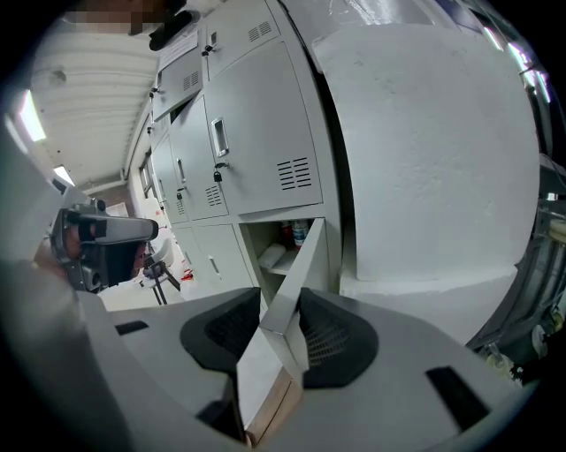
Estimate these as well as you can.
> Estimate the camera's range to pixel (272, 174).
11.7 inches
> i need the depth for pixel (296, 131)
9.7 inches
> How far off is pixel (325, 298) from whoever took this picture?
3.2 inches
